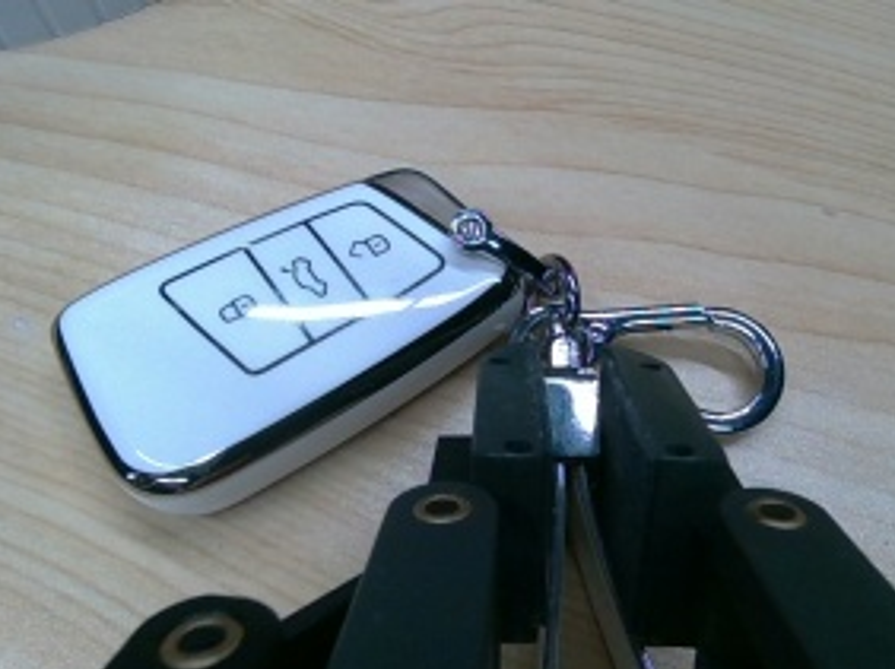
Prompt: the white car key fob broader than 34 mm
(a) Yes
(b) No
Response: a

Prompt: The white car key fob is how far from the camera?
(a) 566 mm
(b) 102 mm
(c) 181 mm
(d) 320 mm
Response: b

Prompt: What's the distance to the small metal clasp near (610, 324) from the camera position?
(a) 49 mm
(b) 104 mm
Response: b

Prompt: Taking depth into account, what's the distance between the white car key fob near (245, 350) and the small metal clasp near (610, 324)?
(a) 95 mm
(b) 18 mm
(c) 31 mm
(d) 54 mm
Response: d

